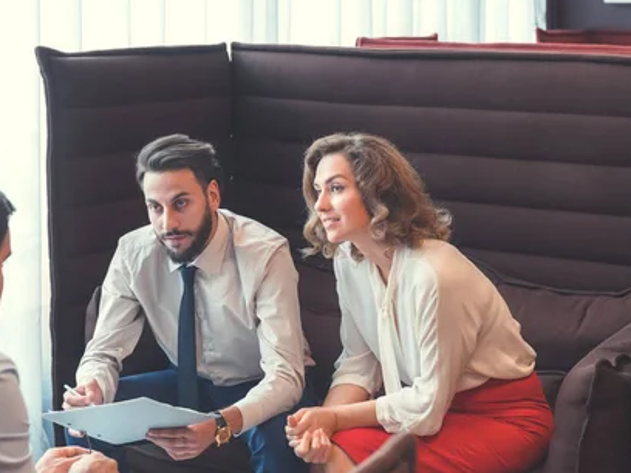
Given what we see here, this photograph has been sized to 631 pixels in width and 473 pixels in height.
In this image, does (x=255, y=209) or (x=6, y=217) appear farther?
(x=255, y=209)

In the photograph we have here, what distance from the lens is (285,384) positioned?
2.92m

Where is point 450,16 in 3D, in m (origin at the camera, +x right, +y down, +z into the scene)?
(0.64, -1.04, 6.00)

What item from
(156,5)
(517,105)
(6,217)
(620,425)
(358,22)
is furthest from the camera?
(358,22)

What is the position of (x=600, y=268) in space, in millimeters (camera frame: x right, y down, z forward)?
(701, 78, 3107)

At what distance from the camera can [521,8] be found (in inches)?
257

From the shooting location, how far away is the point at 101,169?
3.24 metres

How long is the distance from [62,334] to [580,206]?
4.40 ft

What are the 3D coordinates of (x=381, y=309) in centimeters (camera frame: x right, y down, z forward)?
(15, 17, 285)

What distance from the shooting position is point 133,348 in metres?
3.16

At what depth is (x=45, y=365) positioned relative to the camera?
372cm

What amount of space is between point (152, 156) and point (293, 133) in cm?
66

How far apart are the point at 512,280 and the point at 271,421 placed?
0.74 meters

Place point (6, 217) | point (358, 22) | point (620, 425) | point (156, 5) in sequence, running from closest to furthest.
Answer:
point (6, 217) → point (620, 425) → point (156, 5) → point (358, 22)

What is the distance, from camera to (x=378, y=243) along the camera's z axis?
284 cm

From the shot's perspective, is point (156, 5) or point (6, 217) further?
point (156, 5)

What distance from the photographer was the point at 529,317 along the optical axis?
3.10 m

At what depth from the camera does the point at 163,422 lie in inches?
104

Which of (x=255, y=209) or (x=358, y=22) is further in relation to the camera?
(x=358, y=22)

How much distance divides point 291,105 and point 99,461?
5.07ft

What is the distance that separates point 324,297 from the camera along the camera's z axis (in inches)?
134

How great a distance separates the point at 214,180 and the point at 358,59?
62 centimetres

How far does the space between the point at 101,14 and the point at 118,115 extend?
27.5 inches
